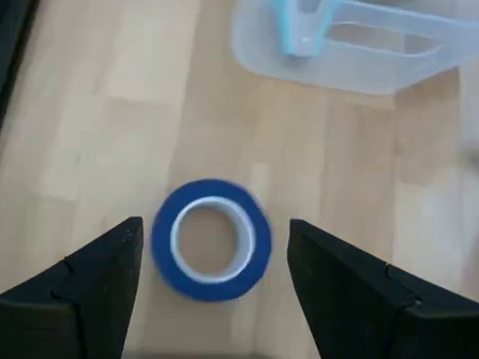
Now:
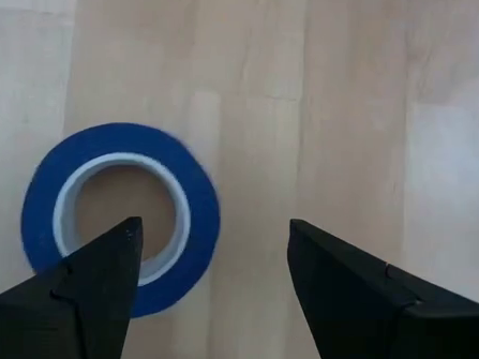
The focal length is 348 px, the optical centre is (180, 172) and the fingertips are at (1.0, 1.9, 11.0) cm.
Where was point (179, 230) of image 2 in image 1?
[244, 249]
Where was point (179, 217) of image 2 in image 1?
[244, 240]
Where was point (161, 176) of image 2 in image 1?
[235, 213]
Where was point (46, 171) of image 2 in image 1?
[168, 207]
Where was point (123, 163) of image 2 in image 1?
[213, 204]
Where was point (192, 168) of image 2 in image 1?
[253, 209]
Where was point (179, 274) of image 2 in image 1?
[245, 276]
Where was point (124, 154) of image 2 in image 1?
[216, 197]
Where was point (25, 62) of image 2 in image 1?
[148, 136]
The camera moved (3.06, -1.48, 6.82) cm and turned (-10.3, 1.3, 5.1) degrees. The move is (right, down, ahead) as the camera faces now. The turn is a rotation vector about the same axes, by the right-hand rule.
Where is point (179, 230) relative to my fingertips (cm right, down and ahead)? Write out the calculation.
In image 1: (244, 249)
Lens distortion: small
With the camera's turn undone = (244, 249) rotated by (10.3, -1.3, -5.1) degrees = (238, 180)
Disparity in x = 238 - 179 = 59 px
Pixels from centre = 238 - 180 = 58 px
Depth = (focal length * move right - pixels from centre * move ahead) / disparity = (348 * 3.06 - 58 * 6.82) / 59 = (1064.88 - 395.56) / 59 = 669.32 / 59 = 11.3 cm
Right of the camera = (x - centre x) * depth / focal length = (179 - 180) * 11.3 / 348 = 0.0 cm
Down from the camera = (y - centre y) * depth / focal length = (230 - 172) * 11.3 / 348 = 1.9 cm
From the fingertips = (right, down, depth) - fingertips = (0.0, 1.9, 11.3) - (1.0, 1.9, 11.0) = (-1.0, 0.0, 0.3) cm
Between the fingers? yes
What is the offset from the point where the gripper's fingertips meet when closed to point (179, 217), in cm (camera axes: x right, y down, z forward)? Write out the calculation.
In image 1: (244, 240)
Lens distortion: small
With the camera's turn undone = (244, 240) rotated by (10.3, -1.3, -5.1) degrees = (238, 171)
Disparity in x = 238 - 179 = 59 px
Pixels from centre = 238 - 180 = 58 px
Depth = (focal length * move right - pixels from centre * move ahead) / disparity = (348 * 3.06 - 58 * 6.82) / 59 = (1064.88 - 395.56) / 59 = 669.32 / 59 = 11.3 cm
Right of the camera = (x - centre x) * depth / focal length = (179 - 180) * 11.3 / 348 = 0.0 cm
Down from the camera = (y - centre y) * depth / focal length = (217 - 172) * 11.3 / 348 = 1.5 cm
From the fingertips = (right, down, depth) - fingertips = (0.0, 1.5, 11.3) - (1.0, 1.9, 11.0) = (-1.0, -0.4, 0.3) cm
Between the fingers? yes
